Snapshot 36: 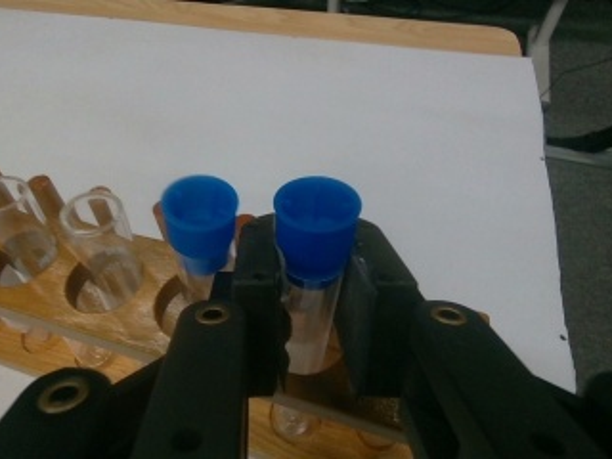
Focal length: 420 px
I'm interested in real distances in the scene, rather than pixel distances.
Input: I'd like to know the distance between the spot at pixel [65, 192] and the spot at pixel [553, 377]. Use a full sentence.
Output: Between the spot at pixel [65, 192] and the spot at pixel [553, 377], the distance is 11.2 inches.
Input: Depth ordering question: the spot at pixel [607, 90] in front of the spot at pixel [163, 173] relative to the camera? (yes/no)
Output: No
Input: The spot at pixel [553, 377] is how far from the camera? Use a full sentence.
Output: The spot at pixel [553, 377] has a depth from the camera of 7.4 inches.
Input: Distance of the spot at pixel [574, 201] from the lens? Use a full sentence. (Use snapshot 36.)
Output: The spot at pixel [574, 201] has a depth from the camera of 43.1 inches.
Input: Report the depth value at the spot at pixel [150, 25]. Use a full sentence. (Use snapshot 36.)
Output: The camera is separated from the spot at pixel [150, 25] by 15.8 inches.
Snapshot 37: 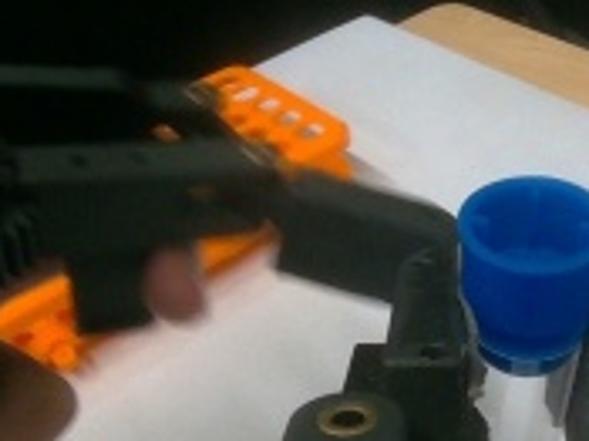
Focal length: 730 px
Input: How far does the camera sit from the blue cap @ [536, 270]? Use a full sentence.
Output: The camera sees the blue cap @ [536, 270] at a depth of 2.5 inches.
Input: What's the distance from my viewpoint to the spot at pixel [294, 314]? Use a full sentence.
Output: Measured from the camera, the spot at pixel [294, 314] is 15.0 inches away.
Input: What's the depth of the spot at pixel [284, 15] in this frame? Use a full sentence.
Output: The range from the camera to the spot at pixel [284, 15] is 54.2 inches.
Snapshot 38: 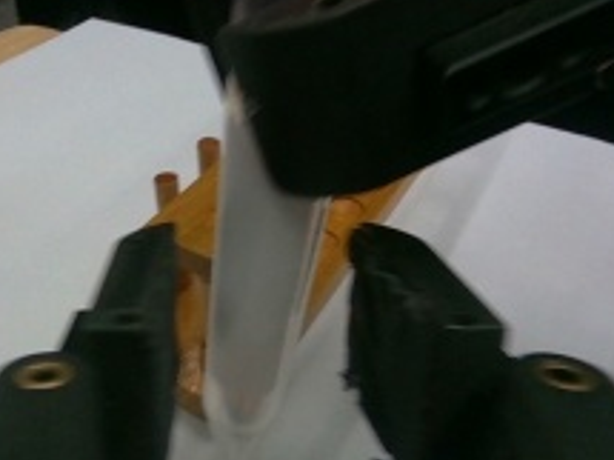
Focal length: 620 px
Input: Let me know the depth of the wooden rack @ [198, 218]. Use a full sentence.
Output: The z-distance from the camera to the wooden rack @ [198, 218] is 7.8 inches.
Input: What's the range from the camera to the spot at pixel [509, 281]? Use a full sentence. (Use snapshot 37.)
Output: The depth of the spot at pixel [509, 281] is 2.5 inches.
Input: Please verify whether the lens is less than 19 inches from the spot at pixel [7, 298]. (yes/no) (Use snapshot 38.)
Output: Yes
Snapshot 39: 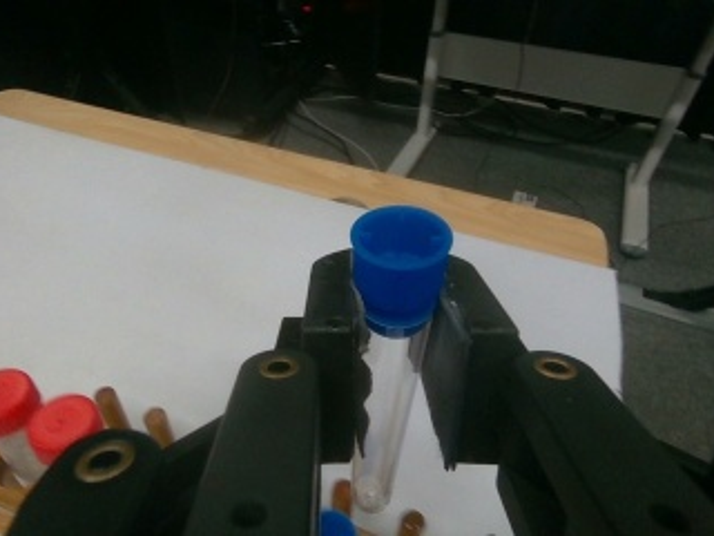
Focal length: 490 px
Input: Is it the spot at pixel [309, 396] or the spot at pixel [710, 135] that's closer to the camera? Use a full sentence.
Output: Of the spot at pixel [309, 396] and the spot at pixel [710, 135], the lower depth value goes to the spot at pixel [309, 396].
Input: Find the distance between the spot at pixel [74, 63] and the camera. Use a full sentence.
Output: The range from the camera to the spot at pixel [74, 63] is 58.1 inches.
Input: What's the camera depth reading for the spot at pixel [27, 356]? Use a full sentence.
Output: The spot at pixel [27, 356] is at a depth of 12.6 inches.
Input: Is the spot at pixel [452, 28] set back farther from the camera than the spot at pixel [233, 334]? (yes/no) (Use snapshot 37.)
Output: Yes
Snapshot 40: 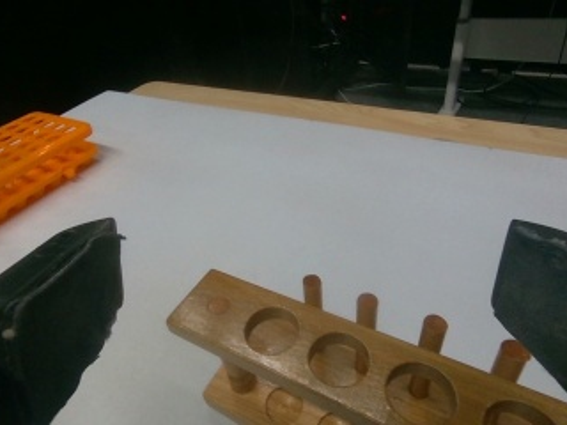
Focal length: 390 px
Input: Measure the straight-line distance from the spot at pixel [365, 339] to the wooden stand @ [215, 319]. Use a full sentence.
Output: The Euclidean distance from the spot at pixel [365, 339] to the wooden stand @ [215, 319] measures 2.5 inches.
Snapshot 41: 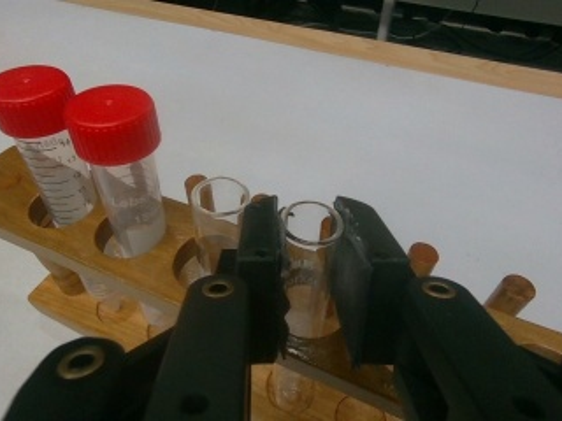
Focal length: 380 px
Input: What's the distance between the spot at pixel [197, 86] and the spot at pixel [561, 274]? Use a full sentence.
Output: The estimated distance from the spot at pixel [561, 274] to the spot at pixel [197, 86] is 12.0 inches.
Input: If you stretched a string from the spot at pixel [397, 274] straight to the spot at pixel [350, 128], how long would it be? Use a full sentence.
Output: The direct distance between the spot at pixel [397, 274] and the spot at pixel [350, 128] works out to 9.6 inches.
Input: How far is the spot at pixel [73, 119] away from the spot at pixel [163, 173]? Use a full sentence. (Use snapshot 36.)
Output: distance from the spot at pixel [73, 119] to the spot at pixel [163, 173] is roughly 4.1 inches
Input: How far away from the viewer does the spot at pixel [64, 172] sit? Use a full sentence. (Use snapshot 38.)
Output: The range from the camera to the spot at pixel [64, 172] is 14.2 inches.
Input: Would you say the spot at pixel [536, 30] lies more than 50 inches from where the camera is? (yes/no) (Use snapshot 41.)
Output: Yes
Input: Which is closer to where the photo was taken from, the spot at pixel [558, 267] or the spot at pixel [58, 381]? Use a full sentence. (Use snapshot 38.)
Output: Comparing how far the spot at pixel [558, 267] and the spot at pixel [58, 381] are from the camera, the nearer is the spot at pixel [58, 381].
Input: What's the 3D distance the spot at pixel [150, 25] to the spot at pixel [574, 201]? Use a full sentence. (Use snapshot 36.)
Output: Measured in 3D, the distance from the spot at pixel [150, 25] to the spot at pixel [574, 201] is 42.6 inches.
